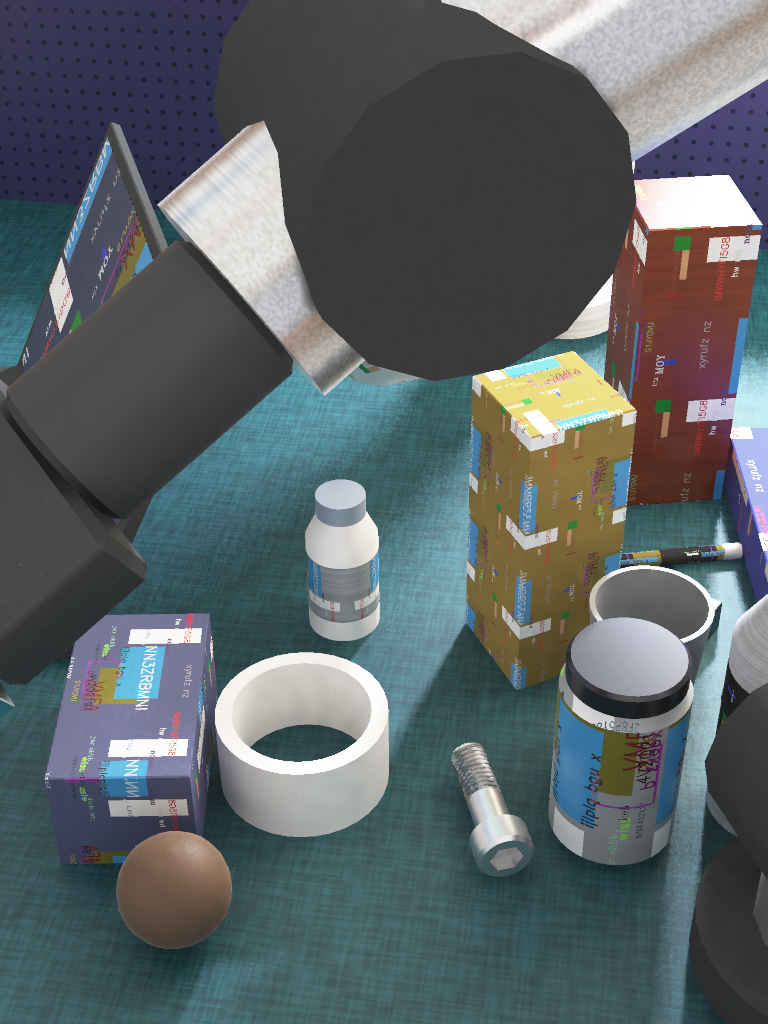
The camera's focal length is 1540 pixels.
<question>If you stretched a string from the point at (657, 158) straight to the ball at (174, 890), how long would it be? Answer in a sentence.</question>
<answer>The Euclidean distance from the point at (657, 158) to the ball at (174, 890) measures 32.9in.</answer>
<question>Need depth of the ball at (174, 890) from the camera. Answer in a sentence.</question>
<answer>The camera is separated from the ball at (174, 890) by 28.9in.</answer>
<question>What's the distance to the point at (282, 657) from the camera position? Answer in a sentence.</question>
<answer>The z-distance from the camera to the point at (282, 657) is 34.2in.</answer>
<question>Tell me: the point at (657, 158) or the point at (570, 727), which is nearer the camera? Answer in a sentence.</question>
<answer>Checking the point at (657, 158) against the point at (570, 727), the one with less depth is the point at (570, 727).</answer>
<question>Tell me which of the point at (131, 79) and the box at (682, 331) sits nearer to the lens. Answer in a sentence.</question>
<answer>Between the point at (131, 79) and the box at (682, 331), the lens is nearest to the box at (682, 331).</answer>
